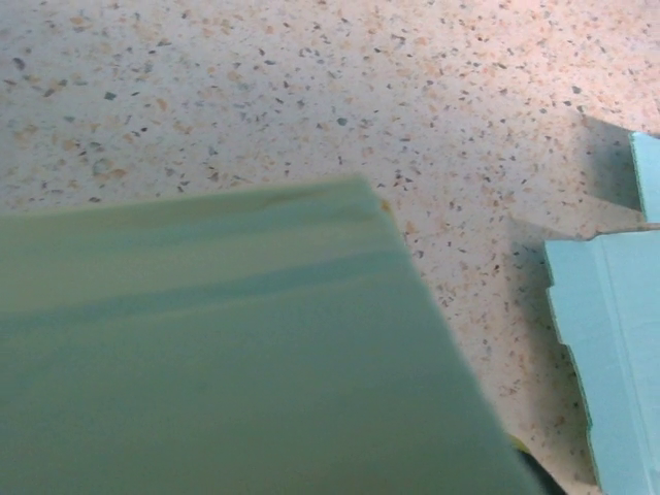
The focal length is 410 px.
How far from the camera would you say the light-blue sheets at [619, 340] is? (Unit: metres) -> About 0.154m.
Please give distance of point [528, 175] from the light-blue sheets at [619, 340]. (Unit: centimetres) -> About 7.3cm.
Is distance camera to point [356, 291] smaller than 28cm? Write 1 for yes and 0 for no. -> 1
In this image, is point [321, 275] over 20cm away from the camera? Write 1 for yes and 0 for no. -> 0
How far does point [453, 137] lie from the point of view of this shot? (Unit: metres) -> About 0.153m.
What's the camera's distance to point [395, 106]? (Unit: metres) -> About 0.149m.
